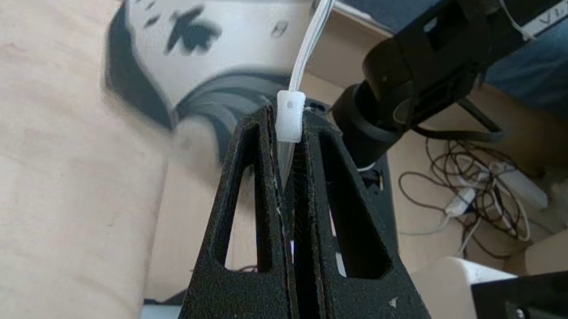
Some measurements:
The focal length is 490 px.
Operator: How far is it from the spot at (107, 316) over to the spot at (558, 6)?
Options: 232 millimeters | 132 millimeters | 714 millimeters | 407 millimeters
Robot: 407 millimeters
Operator: Which of these two is further from the camera: the spot at (85, 7), the spot at (526, 284)?
Options: the spot at (85, 7) | the spot at (526, 284)
Robot: the spot at (85, 7)
Operator: How far is the spot at (558, 6) from where the picture was taken?
Options: 93 millimeters | 152 millimeters | 408 millimeters | 249 millimeters
Robot: 408 millimeters
Operator: What's the range from the camera to the spot at (107, 316)?
Options: 237 millimeters | 114 millimeters
Robot: 237 millimeters
Operator: Distance to the spot at (442, 36) exceeds distance to the spot at (40, 309) by how much?
Options: 160 millimeters | 243 millimeters
Robot: 243 millimeters
Operator: Quick sanity check: the spot at (460, 241) more than 3200 millimeters out from the camera?
Options: Yes | No
Robot: No
